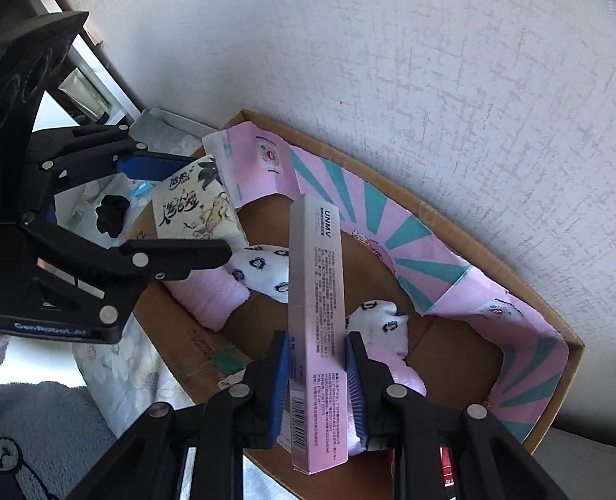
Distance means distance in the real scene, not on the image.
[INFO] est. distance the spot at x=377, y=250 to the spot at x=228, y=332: 15.1 cm.
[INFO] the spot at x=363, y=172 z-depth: 16.2 cm.
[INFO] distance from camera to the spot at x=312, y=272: 12.1 cm.
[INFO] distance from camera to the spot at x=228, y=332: 23.1 cm.
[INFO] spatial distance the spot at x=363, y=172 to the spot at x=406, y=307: 11.6 cm.
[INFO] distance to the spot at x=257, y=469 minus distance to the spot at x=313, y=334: 7.1 cm.
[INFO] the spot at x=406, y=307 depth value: 20.8 cm.
